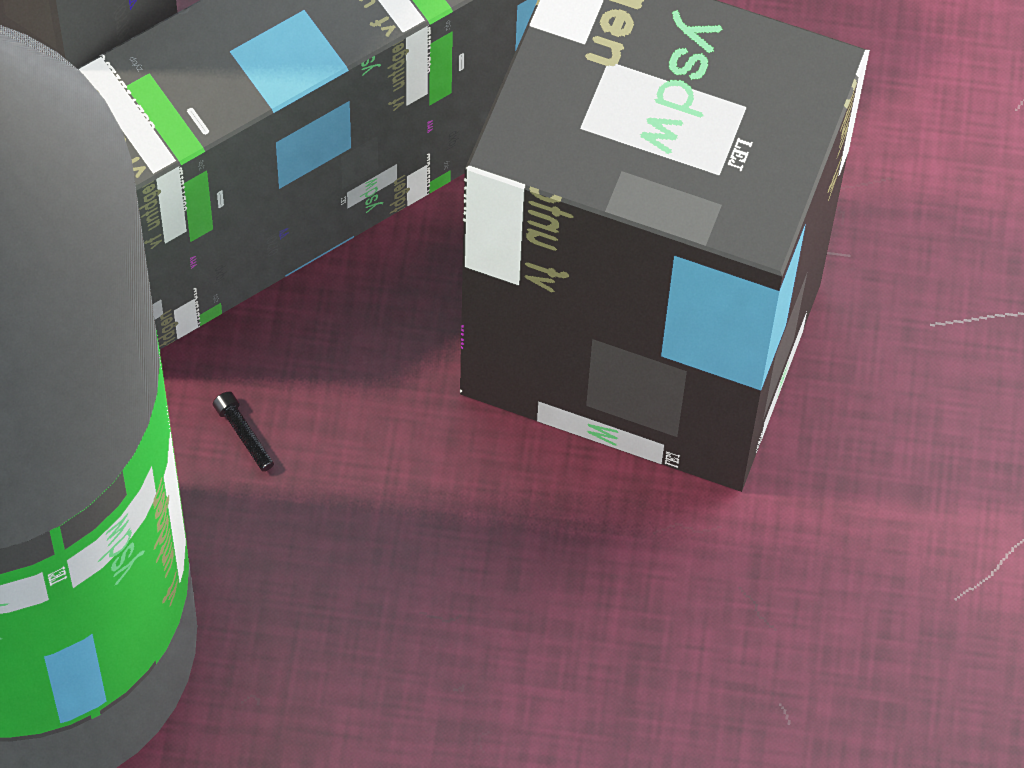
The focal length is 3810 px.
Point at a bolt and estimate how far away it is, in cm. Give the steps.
Location: (242, 428)
Opposite edges: (220, 395), (269, 468)
Span in pixels = √((269 − 220)² + (468 − 395)²) = 88 px
Actual span ≈ 2.4 cm
Distance from the camera = focal length × actual span ÷ span in pixels = 3810 × 2.4 ÷ 88 = 103.9 cm
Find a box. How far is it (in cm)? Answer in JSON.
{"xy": [653, 223], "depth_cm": 88.6}
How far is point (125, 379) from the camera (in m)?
0.794
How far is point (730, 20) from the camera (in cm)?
91.0
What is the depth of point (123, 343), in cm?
78.1
